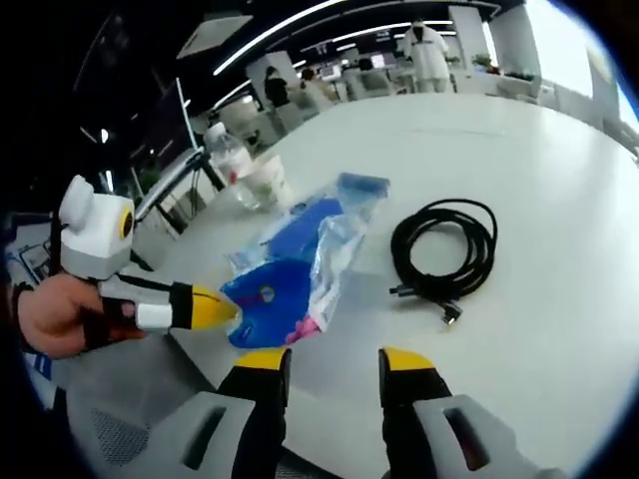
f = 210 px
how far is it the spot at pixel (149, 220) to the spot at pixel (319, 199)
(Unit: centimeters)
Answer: It comes to 164 cm.
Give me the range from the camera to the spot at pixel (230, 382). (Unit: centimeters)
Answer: About 7 cm.
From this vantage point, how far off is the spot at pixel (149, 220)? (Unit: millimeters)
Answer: It's roughly 1189 mm from the lens.
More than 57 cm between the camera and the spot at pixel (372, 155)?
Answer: No
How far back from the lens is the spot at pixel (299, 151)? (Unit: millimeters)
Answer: The camera is 541 mm from the spot at pixel (299, 151).
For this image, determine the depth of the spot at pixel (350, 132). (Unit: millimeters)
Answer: Looks like 521 mm.
